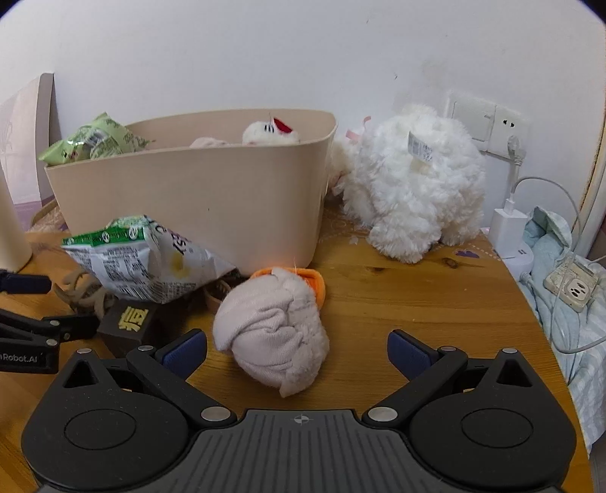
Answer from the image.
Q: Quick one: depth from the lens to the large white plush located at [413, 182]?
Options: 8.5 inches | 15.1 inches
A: 8.5 inches
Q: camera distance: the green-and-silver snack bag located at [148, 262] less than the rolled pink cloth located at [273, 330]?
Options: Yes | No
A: No
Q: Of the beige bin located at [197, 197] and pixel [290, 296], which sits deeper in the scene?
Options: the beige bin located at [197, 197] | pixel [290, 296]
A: the beige bin located at [197, 197]
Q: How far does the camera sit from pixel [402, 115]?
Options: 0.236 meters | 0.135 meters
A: 0.236 meters
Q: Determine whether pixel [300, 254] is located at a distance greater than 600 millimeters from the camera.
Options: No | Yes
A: No
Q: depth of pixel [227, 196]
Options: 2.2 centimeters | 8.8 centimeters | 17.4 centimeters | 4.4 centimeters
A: 17.4 centimeters
